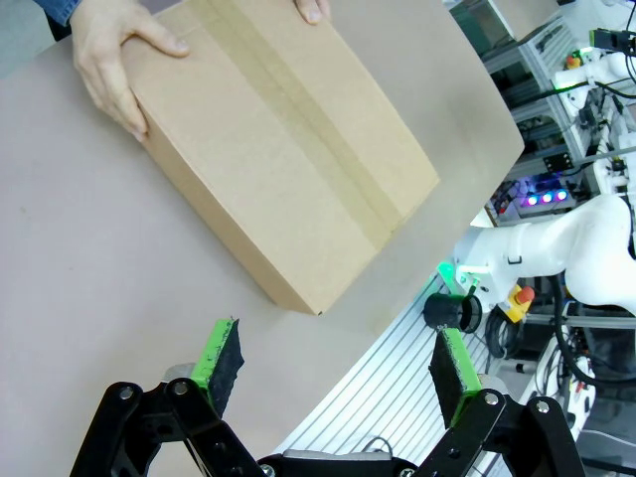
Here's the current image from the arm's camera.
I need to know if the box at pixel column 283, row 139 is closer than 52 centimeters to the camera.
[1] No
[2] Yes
2
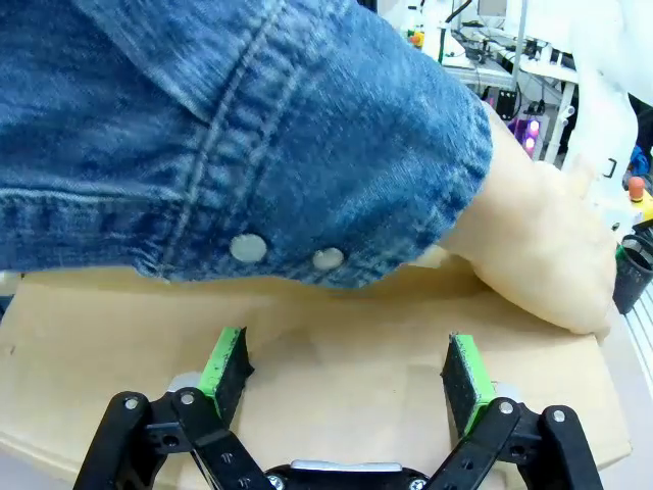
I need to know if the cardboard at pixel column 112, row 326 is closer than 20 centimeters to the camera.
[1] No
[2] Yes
2
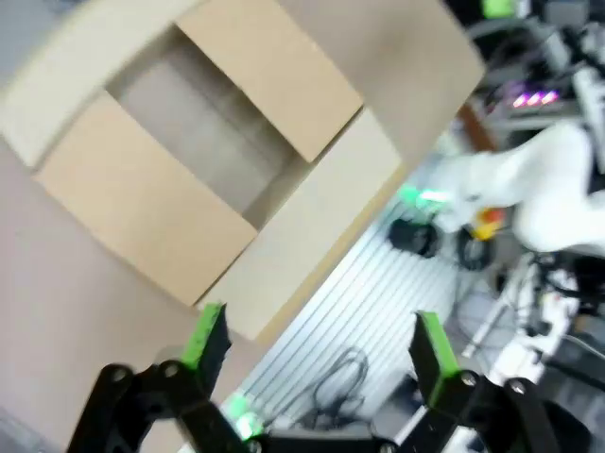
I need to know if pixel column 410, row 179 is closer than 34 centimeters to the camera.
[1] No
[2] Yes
1
